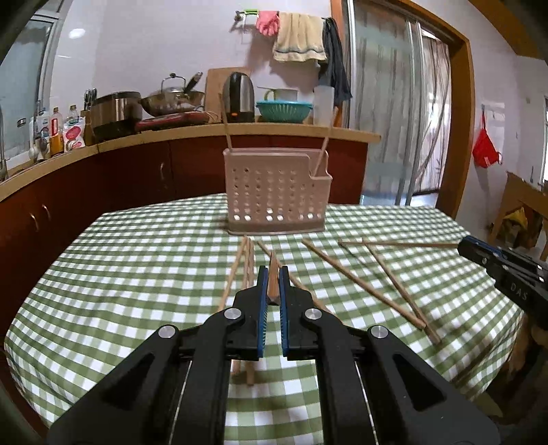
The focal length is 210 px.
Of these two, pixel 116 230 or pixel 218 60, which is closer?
pixel 116 230

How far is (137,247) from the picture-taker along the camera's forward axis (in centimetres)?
32.6

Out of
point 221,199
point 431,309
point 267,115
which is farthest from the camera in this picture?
point 267,115

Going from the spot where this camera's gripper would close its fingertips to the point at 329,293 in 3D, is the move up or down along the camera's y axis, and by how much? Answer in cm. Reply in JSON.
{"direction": "down", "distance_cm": 6.0}

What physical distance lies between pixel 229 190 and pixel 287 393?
30.3 cm

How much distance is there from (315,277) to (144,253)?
28.4 centimetres

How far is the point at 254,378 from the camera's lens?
0.15m

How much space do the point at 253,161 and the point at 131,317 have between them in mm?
283

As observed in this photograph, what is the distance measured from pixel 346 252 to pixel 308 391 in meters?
0.24

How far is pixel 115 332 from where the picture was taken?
16.8 centimetres

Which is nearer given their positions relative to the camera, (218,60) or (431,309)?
(431,309)

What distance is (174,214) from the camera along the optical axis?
44.8 cm

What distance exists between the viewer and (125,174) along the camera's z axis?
2.244 feet

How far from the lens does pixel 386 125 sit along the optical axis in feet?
4.66

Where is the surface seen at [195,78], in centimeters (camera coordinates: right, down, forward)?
(-28.2, -51.7, 59.9)

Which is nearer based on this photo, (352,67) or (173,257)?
(173,257)

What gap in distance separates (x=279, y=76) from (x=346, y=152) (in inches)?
28.38

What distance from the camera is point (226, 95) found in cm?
73.2

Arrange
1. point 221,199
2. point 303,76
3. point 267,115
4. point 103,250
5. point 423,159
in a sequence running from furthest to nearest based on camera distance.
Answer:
point 423,159 > point 303,76 > point 267,115 > point 221,199 > point 103,250

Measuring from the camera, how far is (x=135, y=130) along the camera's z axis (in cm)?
72.6

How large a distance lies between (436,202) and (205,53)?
2.48 meters

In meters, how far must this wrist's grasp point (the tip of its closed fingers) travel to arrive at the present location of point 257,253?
0.21

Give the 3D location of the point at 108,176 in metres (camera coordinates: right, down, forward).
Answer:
(-0.698, -0.187, 0.676)

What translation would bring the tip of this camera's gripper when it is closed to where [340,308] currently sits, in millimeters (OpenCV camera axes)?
(82, 71, 101)

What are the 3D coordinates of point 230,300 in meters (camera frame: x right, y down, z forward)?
(-0.052, 0.097, 0.242)

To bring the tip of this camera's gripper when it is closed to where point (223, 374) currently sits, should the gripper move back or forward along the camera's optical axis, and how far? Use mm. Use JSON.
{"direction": "back", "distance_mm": 85}

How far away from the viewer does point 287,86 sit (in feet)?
3.52
